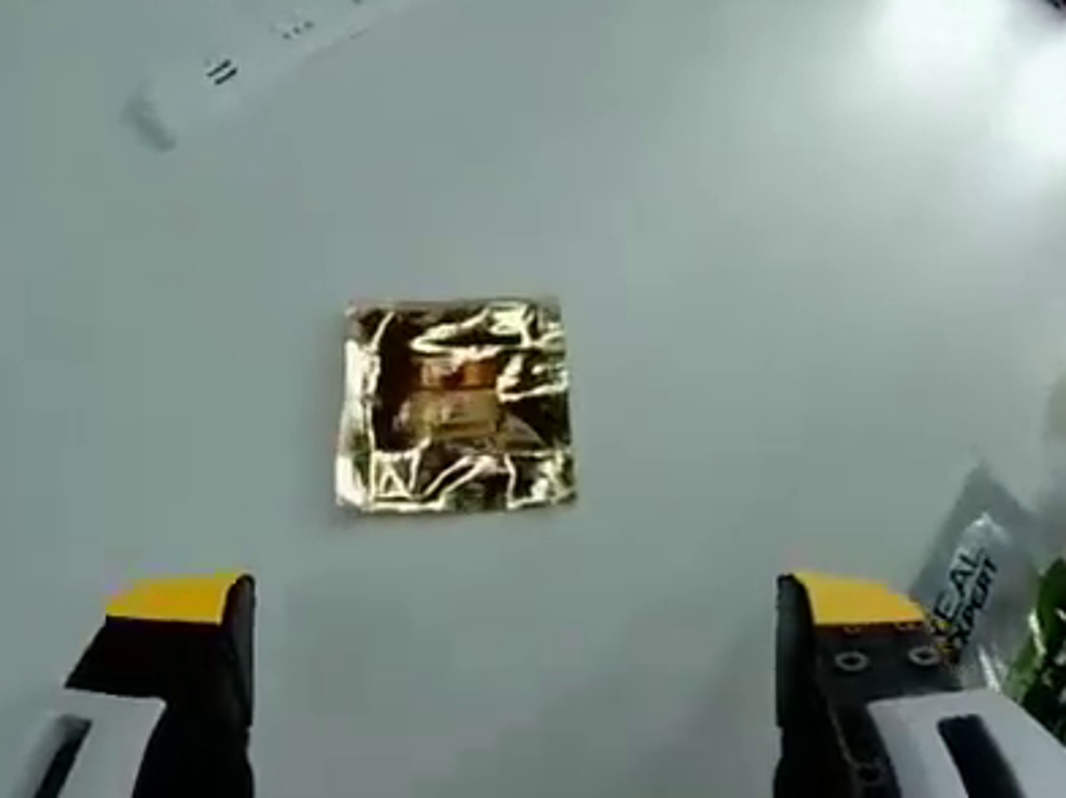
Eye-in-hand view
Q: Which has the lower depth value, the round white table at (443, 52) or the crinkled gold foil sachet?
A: The crinkled gold foil sachet
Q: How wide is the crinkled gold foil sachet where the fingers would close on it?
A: 0.064 meters
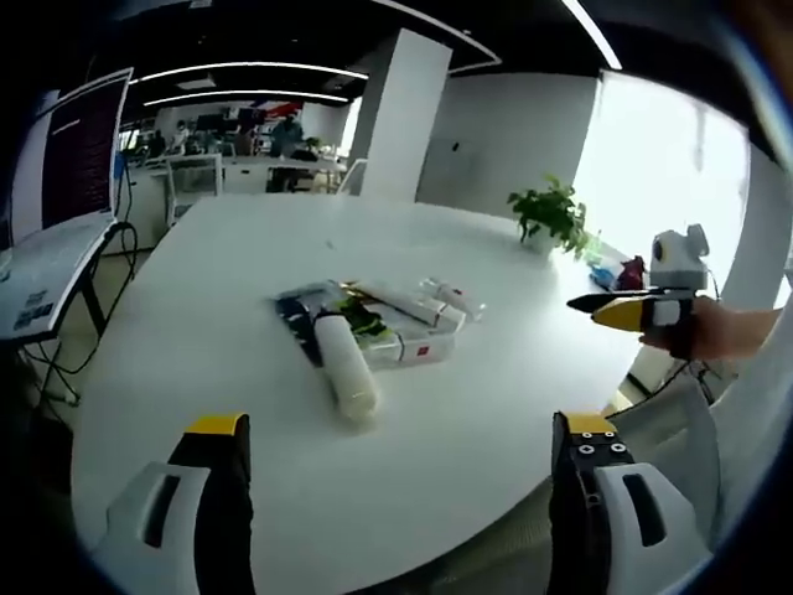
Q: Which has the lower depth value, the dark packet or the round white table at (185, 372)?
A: The round white table
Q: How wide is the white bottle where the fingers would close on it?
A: 0.044 meters
